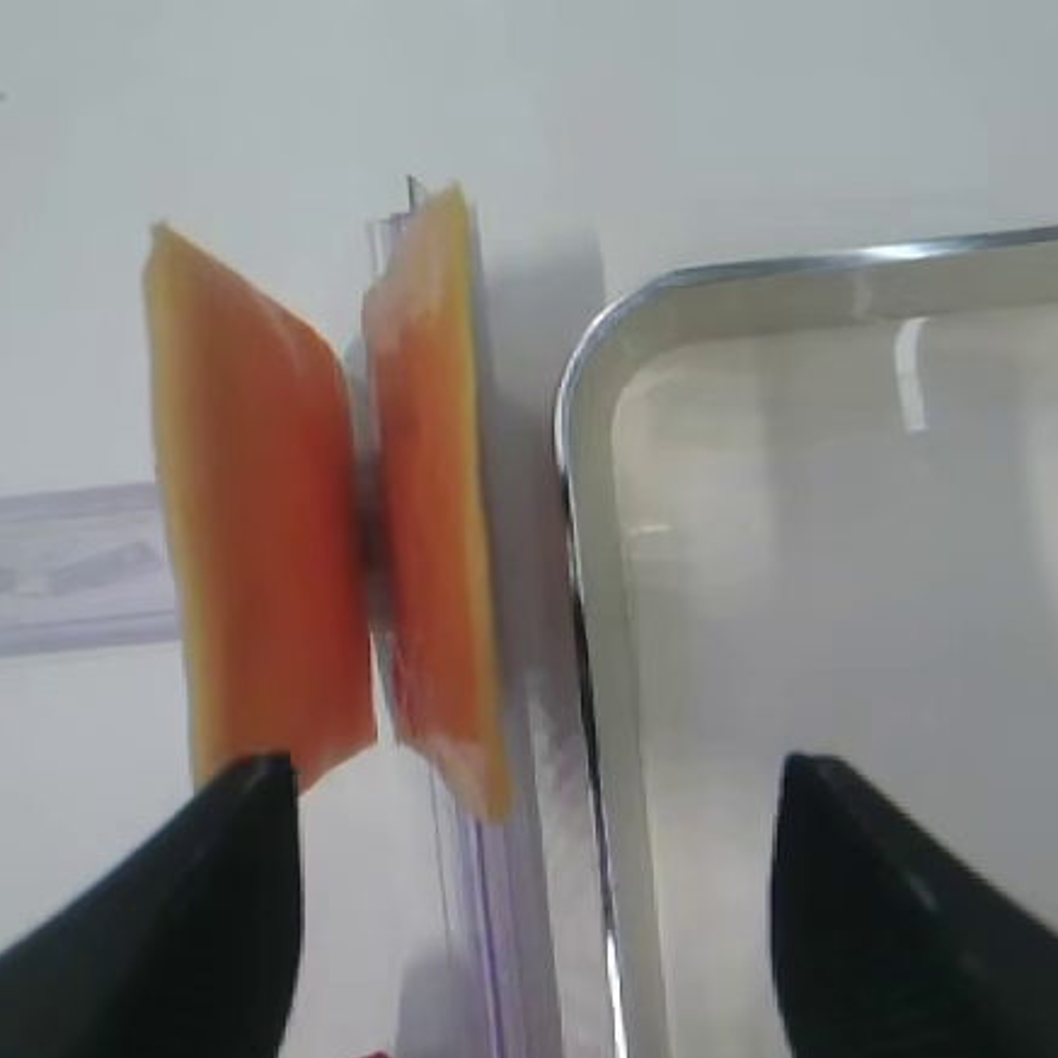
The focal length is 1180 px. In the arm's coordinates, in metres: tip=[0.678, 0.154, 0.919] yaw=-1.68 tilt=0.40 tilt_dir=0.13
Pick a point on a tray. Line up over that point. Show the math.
Tray: at (596, 729)
Spot straight below the gripper: (587, 671)
Gap right in the picture ≈ 0.001 m
Gap up in the picture ≈ -0.013 m
Picture right, in the arm's axes = (cos(yaw), sin(yaw)) = (cos(-1.68), sin(-1.68)) = (-0.109, -0.994)
Picture up, in the arm's axes = (-sin(yaw), cos(yaw)) = (0.994, -0.109)
Move = gap right × picture right + gap up × picture up = 0.001 × (-0.109, -0.994) + (-0.013) × (0.994, -0.109) = (-0.013, 0.000) m
New position = tip + move = (0.678, 0.154) + (-0.013, 0.000) = (0.665, 0.154) m
Length of the move = √((-0.013)² + 0.000²) = 0.013 m
Lined up already (within 0.02 m)? 0.013 < 0.02, so yes
